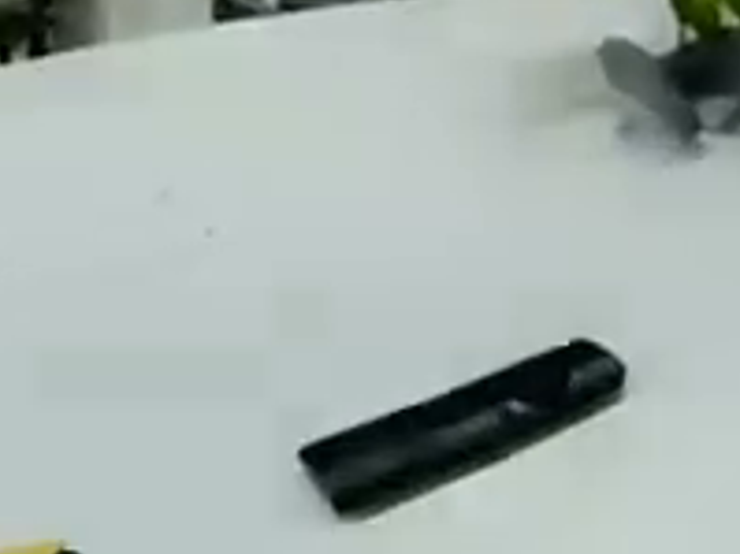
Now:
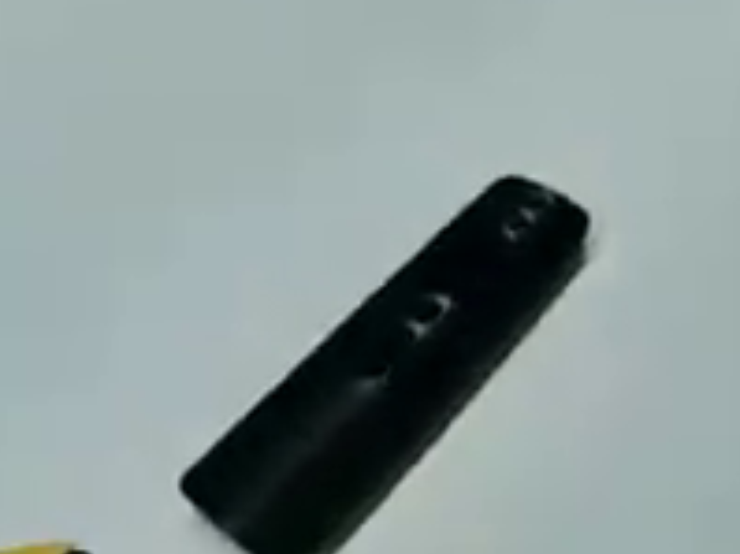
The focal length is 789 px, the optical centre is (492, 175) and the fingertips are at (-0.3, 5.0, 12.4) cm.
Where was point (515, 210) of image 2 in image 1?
[582, 359]
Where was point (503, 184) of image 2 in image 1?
[578, 343]
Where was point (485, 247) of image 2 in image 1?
[559, 375]
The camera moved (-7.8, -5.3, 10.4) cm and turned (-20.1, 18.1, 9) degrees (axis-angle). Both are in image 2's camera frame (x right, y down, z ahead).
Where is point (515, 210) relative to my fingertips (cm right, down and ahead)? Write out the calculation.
In image 1: (582, 359)
Lens distortion: small
Without the rotation = (582, 359) rotated by (20.1, -18.1, -9) degrees = (335, 82)
Shift in x = 335 - 515 = -180 px
Pixels from centre = 335 - 492 = -157 px
Depth = (focal length * move right - pixels from centre * move ahead) / shift = (789 * (-7.8) - (-157) * 10.4) / (-180) = (-6154.2 - (-1632.8)) / (-180) = -4521.4 / (-180) = 25.1 cm
Right of the camera = (x - centre x) * depth / focal length = (515 - 492) * 25.1 / 789 = 0.7 cm
Down from the camera = (y - centre y) * depth / focal length = (210 - 175) * 25.1 / 789 = 1.1 cm
Offset = (right, down, depth) - fingertips = (0.7, 1.1, 25.1) - (-0.3, 5.0, 12.4) = (1.0, -3.9, 12.7) cm
Would closing now pinch that exact spot? no
